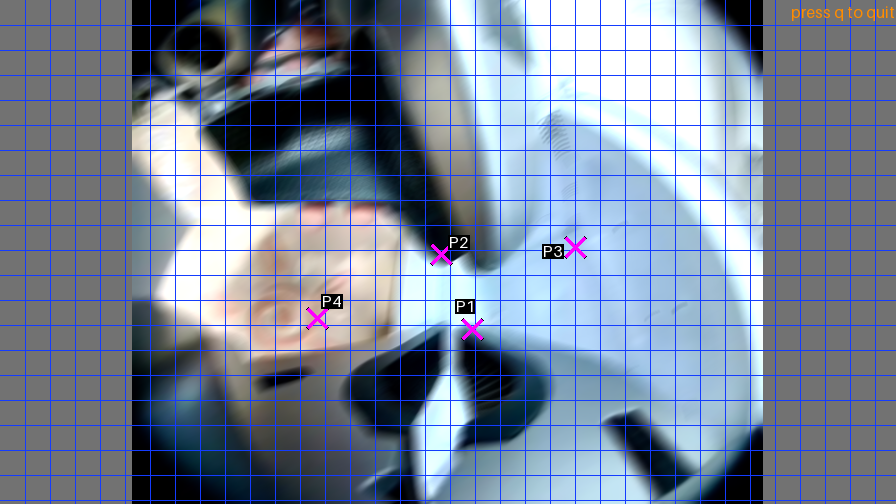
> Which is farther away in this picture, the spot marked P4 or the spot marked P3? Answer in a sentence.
As for the spot marked P4 and the spot marked P3, the farther away is the spot marked P3.
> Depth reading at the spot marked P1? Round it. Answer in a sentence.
The z-distance from the camera to the spot marked P1 is 0.08 meters.
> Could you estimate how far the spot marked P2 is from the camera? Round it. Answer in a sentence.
The z-distance from the camera to the spot marked P2 is 0.09 meters.
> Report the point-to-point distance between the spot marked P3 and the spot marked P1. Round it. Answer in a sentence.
The distance of the spot marked P3 from the spot marked P1 is about 0.30 meters.
